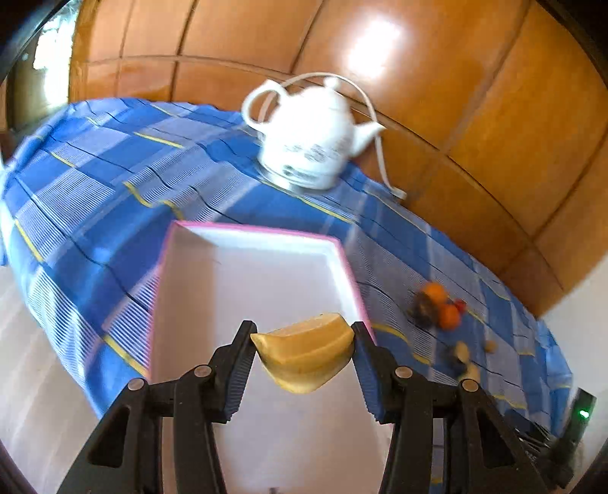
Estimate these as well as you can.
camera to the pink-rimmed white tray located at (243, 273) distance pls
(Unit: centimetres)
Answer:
24 centimetres
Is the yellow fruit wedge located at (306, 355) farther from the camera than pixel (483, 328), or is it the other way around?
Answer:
pixel (483, 328)
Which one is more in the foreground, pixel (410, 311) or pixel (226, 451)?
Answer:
pixel (226, 451)
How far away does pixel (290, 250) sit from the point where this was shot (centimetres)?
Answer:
27 centimetres
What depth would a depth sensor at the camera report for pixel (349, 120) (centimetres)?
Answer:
31 centimetres
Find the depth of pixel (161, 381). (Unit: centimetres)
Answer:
14 centimetres
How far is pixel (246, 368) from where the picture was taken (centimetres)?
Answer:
9 centimetres
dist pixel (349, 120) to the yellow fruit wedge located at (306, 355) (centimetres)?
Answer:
35 centimetres
